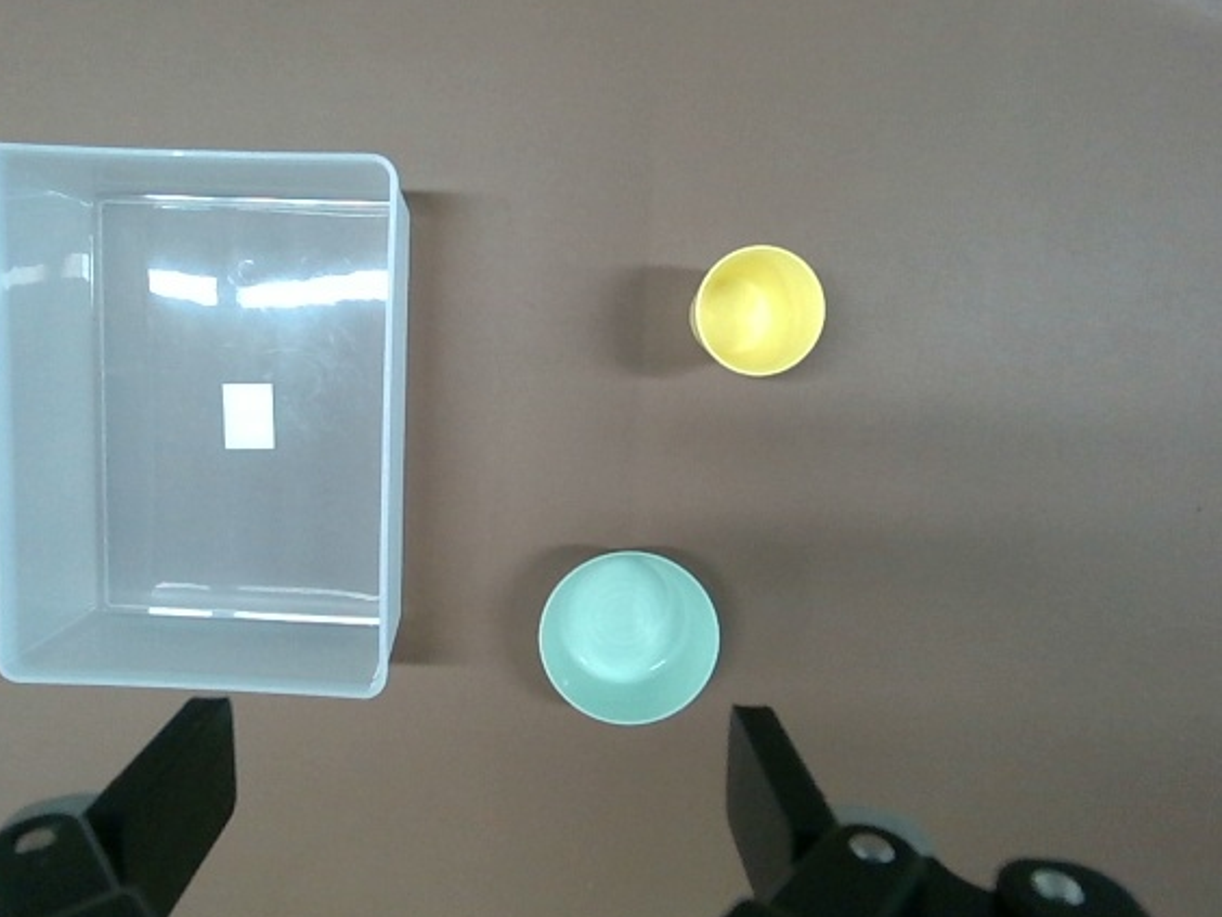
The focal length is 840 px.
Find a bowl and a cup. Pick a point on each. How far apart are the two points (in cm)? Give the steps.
Bowl: at (629, 636), depth ≈ 60.4 cm
Cup: at (757, 311), depth ≈ 57.6 cm
Gap in the image plane ≈ 24.5 cm
Depth gap = 60.4 − 57.6 = 2.8 cm
Total distance = √(gap in the image plane² + depth gap²) = √(24.5² + 2.8²) = 24.7 cm
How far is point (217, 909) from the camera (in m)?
0.630
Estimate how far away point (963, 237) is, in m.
0.572
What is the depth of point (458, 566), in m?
0.601
